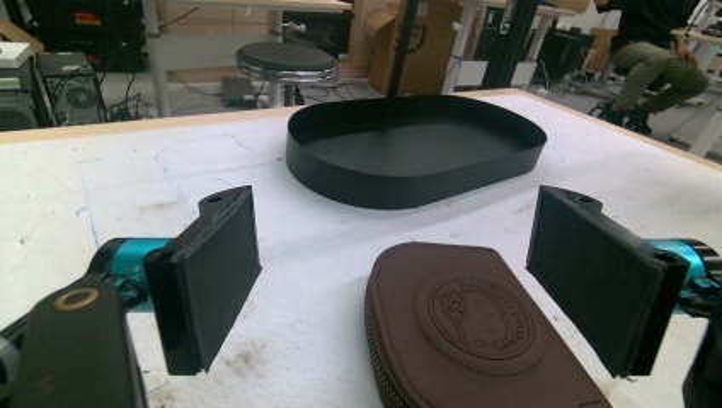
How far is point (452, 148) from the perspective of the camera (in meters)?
0.406

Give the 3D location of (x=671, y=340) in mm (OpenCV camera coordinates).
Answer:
(182, 80, 215)

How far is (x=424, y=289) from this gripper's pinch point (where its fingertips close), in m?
0.080

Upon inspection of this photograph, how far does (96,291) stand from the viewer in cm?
6.2

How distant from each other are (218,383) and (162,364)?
27 millimetres

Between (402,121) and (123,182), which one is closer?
(123,182)

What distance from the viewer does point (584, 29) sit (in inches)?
142.04

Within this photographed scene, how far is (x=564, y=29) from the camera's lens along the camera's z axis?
3.599m

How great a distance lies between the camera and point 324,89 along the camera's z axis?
8.609ft

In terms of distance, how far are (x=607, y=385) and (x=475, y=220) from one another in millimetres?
138

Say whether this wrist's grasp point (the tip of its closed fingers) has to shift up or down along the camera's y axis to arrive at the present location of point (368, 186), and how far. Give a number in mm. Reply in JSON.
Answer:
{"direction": "up", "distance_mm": 21}

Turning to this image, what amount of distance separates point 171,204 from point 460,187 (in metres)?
0.226

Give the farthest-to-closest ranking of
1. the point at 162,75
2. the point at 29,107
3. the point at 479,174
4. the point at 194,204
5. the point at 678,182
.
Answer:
the point at 162,75
the point at 29,107
the point at 678,182
the point at 479,174
the point at 194,204

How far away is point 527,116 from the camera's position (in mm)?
560

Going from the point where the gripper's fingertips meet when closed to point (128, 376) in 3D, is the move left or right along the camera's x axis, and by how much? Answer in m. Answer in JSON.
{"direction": "left", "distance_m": 0.038}

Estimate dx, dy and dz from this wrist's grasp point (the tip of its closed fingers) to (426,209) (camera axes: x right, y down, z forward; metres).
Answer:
(0.042, -0.003, 0.182)

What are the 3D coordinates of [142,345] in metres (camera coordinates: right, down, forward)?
(-0.099, 0.064, 0.166)

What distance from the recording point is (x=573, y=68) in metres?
3.696

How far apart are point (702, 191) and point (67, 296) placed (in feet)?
1.832

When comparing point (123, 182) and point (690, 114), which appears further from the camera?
point (690, 114)

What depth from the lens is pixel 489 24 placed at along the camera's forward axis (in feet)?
8.352

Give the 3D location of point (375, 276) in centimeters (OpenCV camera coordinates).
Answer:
(0.7, 3.7, 18.8)

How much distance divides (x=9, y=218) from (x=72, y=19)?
2619mm

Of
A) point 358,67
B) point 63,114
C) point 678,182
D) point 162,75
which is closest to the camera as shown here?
point 678,182

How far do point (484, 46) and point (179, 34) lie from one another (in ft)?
6.202

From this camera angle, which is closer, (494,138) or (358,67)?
(494,138)

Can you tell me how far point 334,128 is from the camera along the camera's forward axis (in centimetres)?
38.8
